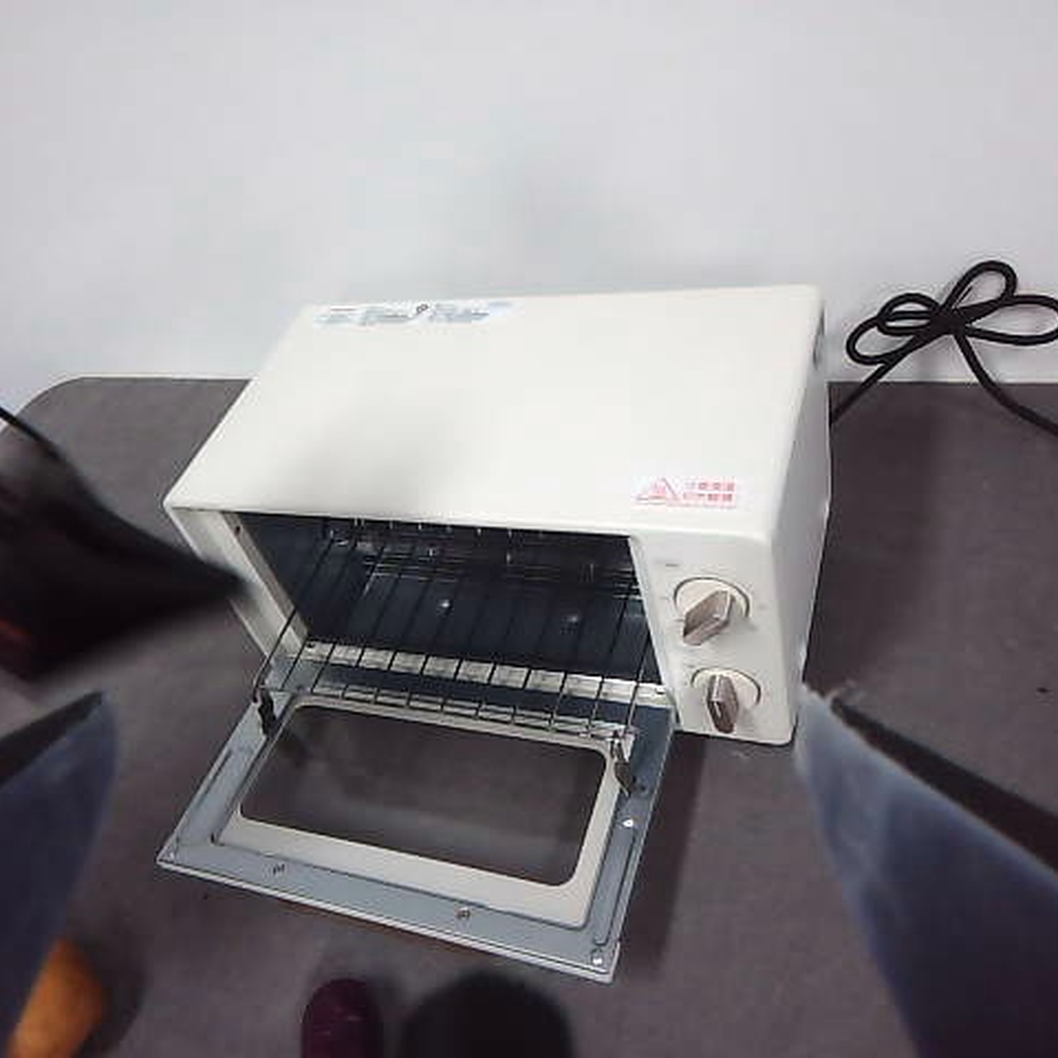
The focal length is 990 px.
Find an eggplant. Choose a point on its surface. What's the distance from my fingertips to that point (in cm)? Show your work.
Where the fingertips would meet: pixel (470, 717), depth ≈ 13.4 cm
Eggplant: pixel (338, 1021), depth ≈ 52.2 cm
Forward = object depth − fingertip depth = 52.2 − 13.4 = 38.8 cm
Right of the fingertips ≈ -6.9 cm
Down from the fingertips ≈ 23.4 cm
Straight-line distance = √(forward² + right² + down²) = √(38.8² + (-6.9)² + 23.4²) = 45.8 cm
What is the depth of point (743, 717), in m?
0.565
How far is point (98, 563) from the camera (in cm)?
36.9
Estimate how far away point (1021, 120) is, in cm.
63.1
